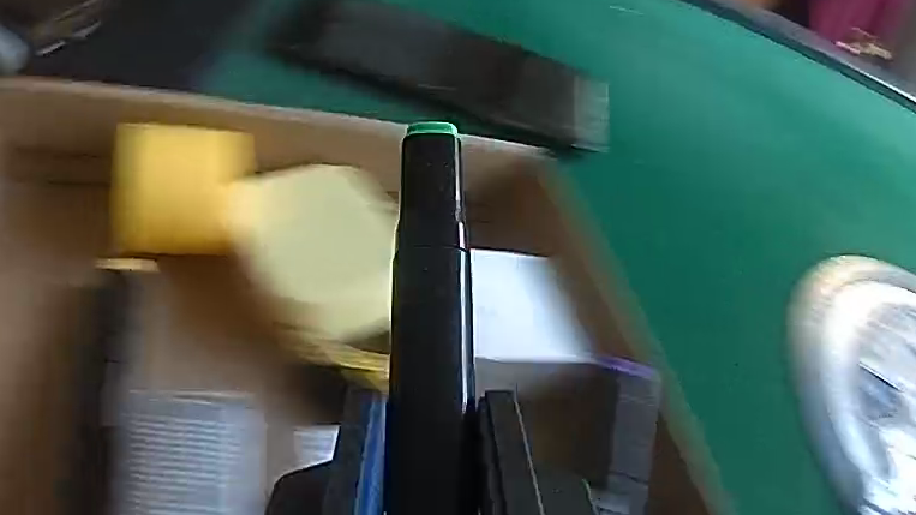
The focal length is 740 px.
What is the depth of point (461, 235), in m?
0.141
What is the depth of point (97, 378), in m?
0.172
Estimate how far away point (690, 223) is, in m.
0.347
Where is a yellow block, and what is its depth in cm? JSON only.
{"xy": [173, 175], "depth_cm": 20.4}
